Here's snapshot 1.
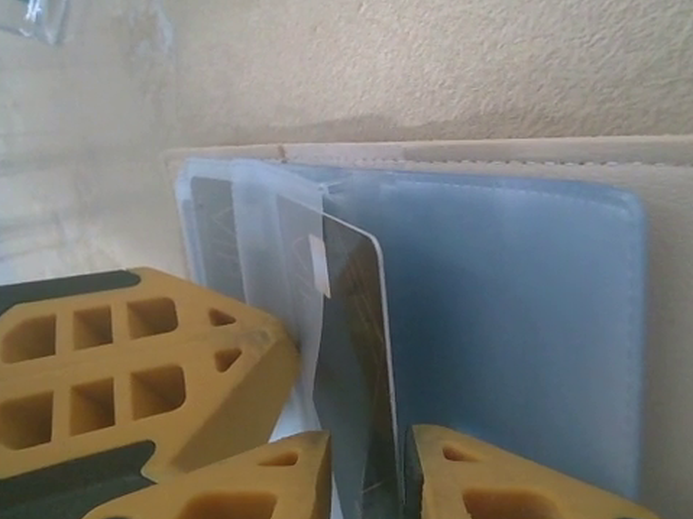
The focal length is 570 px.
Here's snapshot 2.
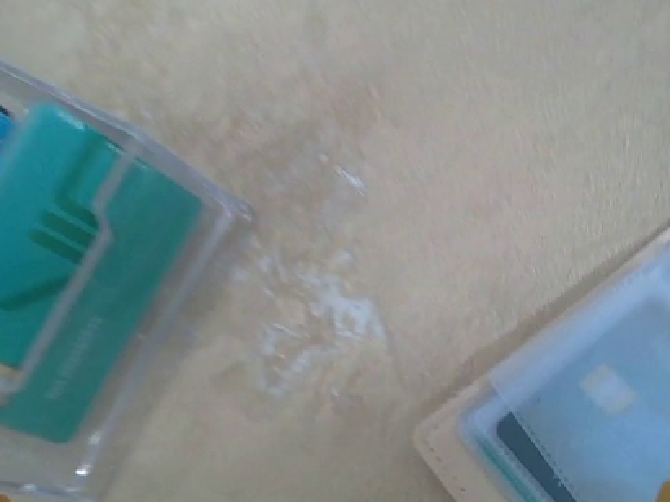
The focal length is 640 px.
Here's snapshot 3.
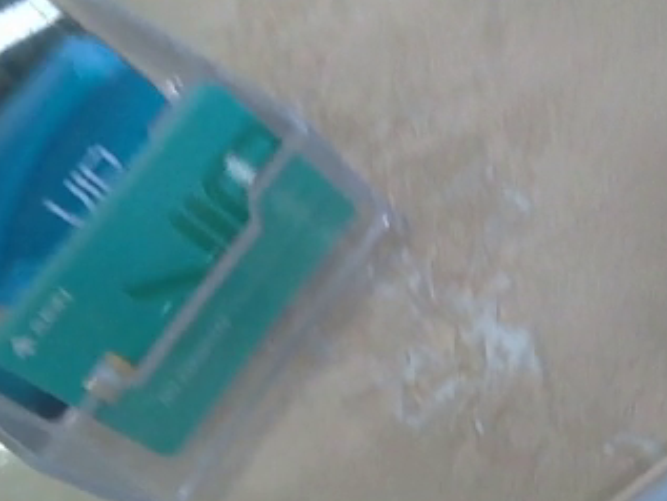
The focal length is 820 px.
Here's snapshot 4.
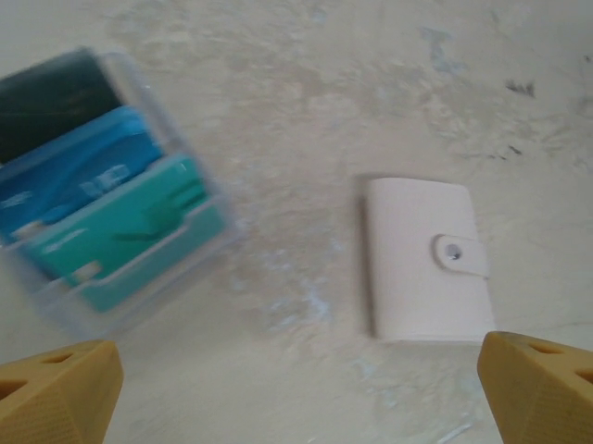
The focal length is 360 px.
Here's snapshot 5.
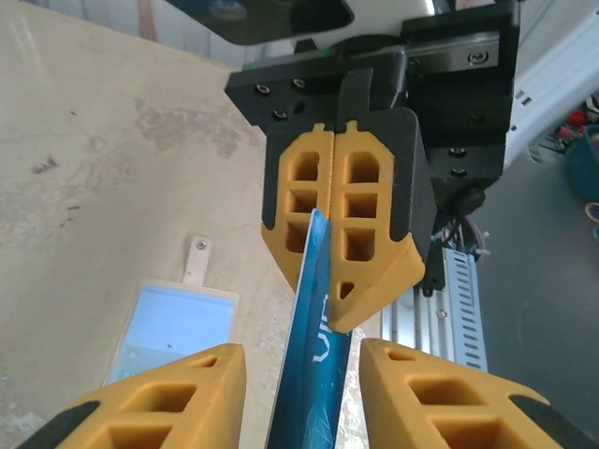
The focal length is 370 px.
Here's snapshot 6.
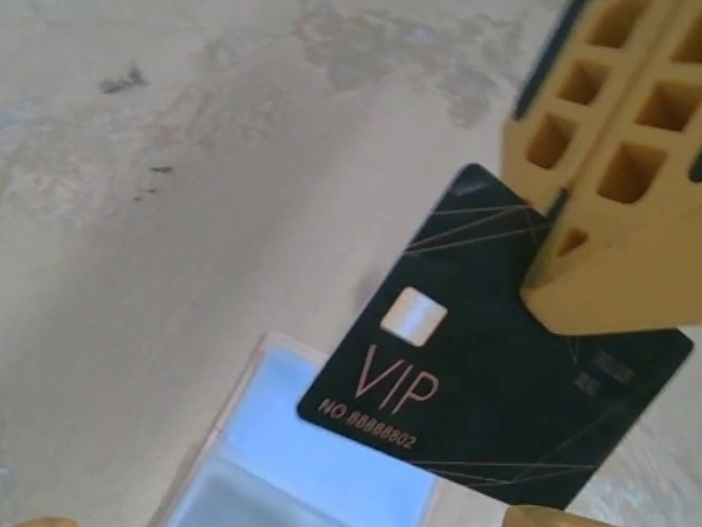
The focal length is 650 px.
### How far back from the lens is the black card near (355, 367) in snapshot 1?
4.0 inches

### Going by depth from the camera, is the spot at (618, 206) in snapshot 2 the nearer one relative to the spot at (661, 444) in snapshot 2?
no

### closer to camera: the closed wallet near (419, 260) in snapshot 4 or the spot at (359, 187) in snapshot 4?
the closed wallet near (419, 260) in snapshot 4

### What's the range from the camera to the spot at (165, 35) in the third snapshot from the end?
11.5 inches

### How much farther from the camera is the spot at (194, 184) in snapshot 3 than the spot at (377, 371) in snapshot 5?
5.8 inches

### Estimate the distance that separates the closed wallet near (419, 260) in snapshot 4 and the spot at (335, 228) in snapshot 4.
2.3 inches

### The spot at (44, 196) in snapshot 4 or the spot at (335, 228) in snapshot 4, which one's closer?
the spot at (44, 196) in snapshot 4

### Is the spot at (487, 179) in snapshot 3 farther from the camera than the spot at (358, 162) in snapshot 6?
no

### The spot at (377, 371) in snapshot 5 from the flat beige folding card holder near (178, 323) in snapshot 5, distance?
12.9 inches

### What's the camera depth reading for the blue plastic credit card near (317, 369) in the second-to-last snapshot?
4.3 inches

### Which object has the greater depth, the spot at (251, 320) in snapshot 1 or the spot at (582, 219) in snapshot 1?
the spot at (251, 320) in snapshot 1

